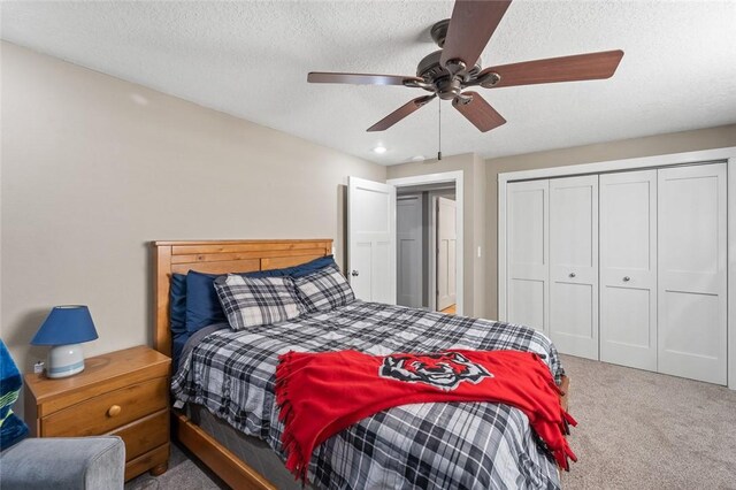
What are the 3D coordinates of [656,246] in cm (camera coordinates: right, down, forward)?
(287, 2, 318)

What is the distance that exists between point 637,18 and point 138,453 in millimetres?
3387

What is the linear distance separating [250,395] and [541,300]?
138 inches

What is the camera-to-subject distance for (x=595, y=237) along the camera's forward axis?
3490 millimetres

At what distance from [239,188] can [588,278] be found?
12.3ft

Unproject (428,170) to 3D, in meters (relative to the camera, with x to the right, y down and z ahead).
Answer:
(0.79, -0.97, 4.17)

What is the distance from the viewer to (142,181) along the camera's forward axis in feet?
7.11

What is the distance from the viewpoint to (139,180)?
216cm

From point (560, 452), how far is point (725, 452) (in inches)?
69.7

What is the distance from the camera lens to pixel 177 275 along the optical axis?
88.4 inches

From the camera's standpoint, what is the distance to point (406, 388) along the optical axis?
1.24m

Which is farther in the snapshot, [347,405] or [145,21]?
[145,21]

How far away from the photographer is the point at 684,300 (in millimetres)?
3068

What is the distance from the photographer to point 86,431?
159 centimetres

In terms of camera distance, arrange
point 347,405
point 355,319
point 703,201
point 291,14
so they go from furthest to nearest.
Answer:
point 703,201 → point 355,319 → point 291,14 → point 347,405

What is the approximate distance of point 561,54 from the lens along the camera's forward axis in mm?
1778

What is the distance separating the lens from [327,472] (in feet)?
3.99

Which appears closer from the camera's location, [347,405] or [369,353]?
[347,405]

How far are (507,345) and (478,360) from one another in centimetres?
39

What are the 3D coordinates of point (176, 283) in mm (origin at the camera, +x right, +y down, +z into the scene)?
(-1336, 269, 2227)

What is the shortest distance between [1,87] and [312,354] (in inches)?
83.6

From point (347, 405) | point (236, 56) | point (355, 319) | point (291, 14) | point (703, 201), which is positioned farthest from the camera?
point (703, 201)

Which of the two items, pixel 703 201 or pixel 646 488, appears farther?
pixel 703 201
